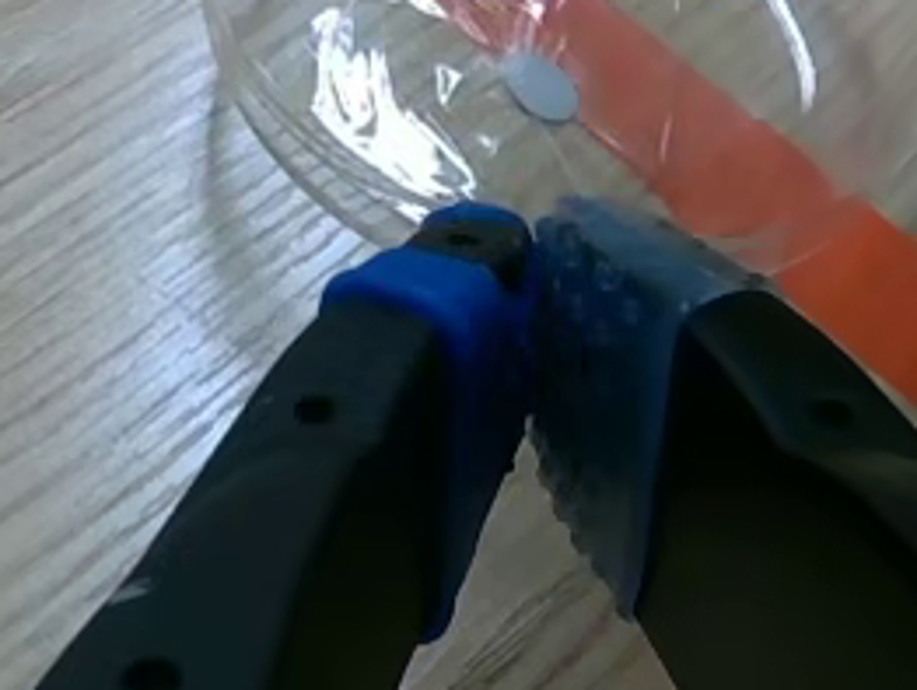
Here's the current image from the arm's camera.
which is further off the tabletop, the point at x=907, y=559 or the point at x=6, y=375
The point at x=907, y=559.

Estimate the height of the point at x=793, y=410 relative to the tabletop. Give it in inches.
Approx. 2.5 inches.

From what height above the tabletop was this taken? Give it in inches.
Approx. 5.7 inches.

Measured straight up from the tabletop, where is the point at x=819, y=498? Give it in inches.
Approx. 2.6 inches.

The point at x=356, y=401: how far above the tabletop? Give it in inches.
Approx. 2.4 inches.

